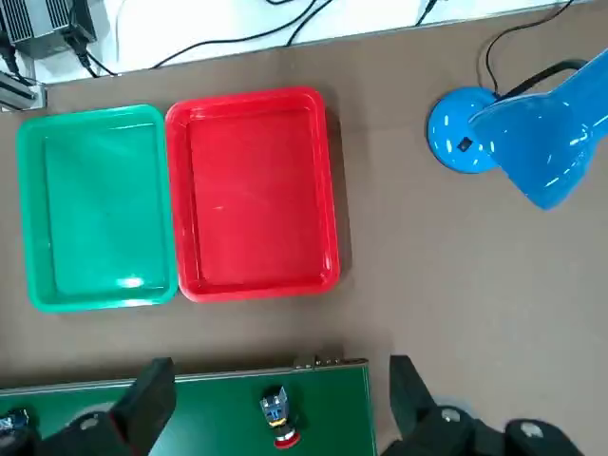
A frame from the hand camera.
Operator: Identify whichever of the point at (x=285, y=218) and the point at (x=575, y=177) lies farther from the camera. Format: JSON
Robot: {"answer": "point at (x=285, y=218)"}
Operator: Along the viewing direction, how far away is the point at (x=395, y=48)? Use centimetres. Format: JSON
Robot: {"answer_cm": 60.9}
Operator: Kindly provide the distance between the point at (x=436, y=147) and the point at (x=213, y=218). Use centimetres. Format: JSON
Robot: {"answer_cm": 38.7}
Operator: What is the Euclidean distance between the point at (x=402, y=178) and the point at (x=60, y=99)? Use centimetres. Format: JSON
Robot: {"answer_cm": 61.6}
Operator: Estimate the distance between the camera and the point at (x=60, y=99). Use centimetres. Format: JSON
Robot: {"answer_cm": 65.0}
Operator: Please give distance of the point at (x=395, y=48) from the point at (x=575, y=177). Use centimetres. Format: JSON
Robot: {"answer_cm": 41.1}
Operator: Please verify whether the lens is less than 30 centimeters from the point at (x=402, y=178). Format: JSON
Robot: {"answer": false}
